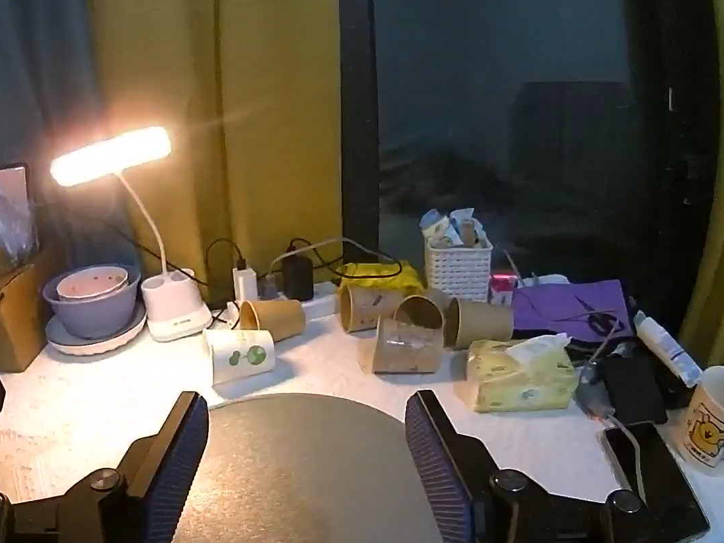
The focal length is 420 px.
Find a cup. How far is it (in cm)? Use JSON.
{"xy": [238, 354], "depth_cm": 49.2}
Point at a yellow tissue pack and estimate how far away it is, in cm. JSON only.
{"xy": [501, 381], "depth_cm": 40.3}
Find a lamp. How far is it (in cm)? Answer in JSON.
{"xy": [177, 311], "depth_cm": 65.1}
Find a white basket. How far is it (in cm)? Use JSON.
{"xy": [456, 271], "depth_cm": 60.2}
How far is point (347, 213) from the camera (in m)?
0.694
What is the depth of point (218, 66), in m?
0.543
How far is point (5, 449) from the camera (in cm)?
36.7
